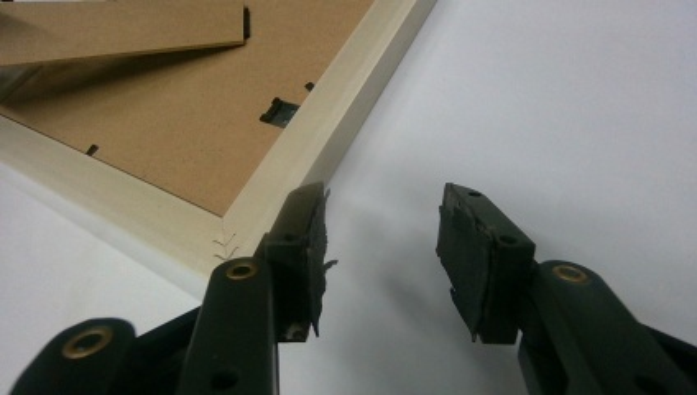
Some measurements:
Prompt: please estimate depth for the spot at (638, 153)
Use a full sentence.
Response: From the viewpoint of this photo, the spot at (638, 153) is 5.4 in away.

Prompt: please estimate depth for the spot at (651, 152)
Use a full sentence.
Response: From the viewpoint of this photo, the spot at (651, 152) is 5.4 in away.

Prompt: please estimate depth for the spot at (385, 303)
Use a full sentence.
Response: From the viewpoint of this photo, the spot at (385, 303) is 5.1 in away.

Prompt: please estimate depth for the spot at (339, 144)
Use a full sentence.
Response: From the viewpoint of this photo, the spot at (339, 144) is 6.2 in away.

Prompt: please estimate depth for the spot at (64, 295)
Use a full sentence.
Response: From the viewpoint of this photo, the spot at (64, 295) is 6.4 in away.

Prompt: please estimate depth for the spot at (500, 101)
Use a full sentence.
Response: From the viewpoint of this photo, the spot at (500, 101) is 6.4 in away.

